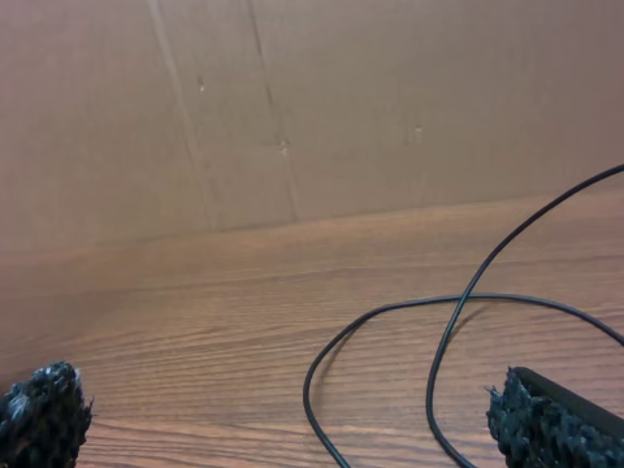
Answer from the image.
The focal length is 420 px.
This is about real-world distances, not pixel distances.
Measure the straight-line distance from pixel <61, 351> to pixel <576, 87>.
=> 67.9cm.
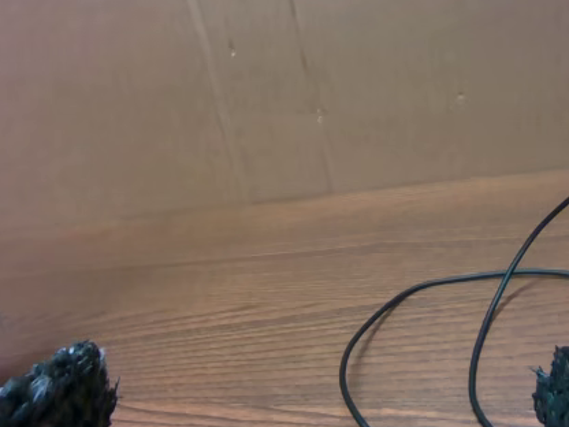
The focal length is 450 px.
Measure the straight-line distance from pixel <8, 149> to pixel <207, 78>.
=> 39.9cm.
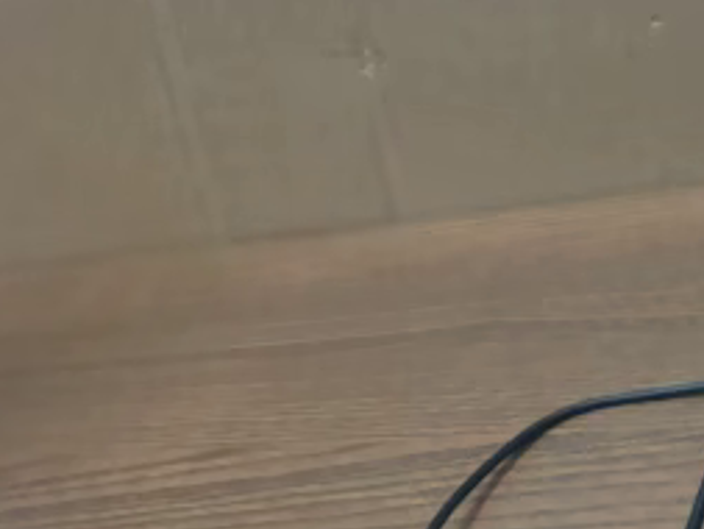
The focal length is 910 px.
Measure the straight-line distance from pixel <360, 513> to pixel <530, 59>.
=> 32.9cm.
